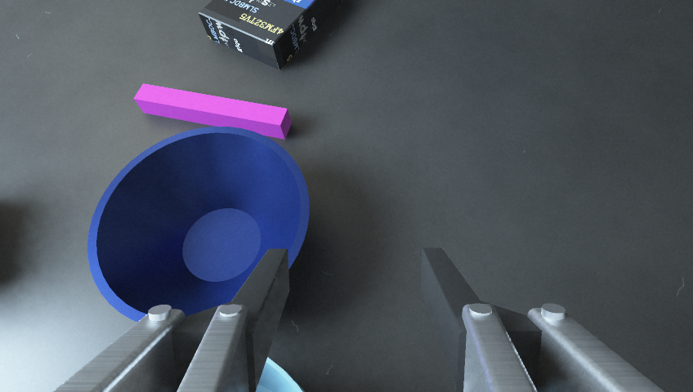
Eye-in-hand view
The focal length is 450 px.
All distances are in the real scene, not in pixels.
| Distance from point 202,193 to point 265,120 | 2.3 inches |
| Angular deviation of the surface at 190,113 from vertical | 0° |
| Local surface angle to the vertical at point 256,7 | 90° |
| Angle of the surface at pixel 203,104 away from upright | 90° |
